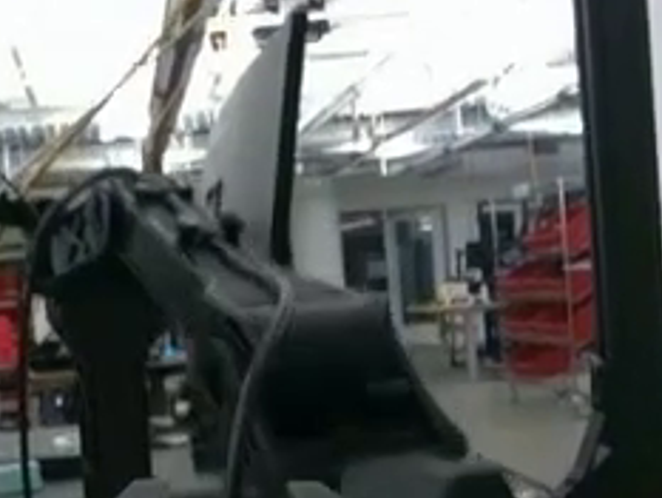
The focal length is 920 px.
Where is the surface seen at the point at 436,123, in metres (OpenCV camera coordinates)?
(0.562, -0.700, 5.628)

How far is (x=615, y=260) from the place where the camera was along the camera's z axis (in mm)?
639

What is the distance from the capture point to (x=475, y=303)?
557.3 centimetres

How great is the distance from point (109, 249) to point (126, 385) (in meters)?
0.107

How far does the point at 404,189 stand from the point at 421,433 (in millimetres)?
5245

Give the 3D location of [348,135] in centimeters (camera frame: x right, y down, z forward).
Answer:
(6.6, -64.4, 556.0)

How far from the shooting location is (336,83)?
17.490 ft

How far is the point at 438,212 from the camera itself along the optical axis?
219.76 inches

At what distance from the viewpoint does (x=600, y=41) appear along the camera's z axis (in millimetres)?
646

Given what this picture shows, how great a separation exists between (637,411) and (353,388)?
33.5cm

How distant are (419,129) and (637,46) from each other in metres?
5.011

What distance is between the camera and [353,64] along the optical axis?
17.451ft

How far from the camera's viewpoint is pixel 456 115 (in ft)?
18.463

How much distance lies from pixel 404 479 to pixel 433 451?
2.15 inches

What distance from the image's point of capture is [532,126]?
219.84 inches

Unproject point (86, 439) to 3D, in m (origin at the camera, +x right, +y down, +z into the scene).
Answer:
(-0.159, 0.123, 0.576)

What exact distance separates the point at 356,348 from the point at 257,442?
5.7cm

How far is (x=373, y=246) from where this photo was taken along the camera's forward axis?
5.541m
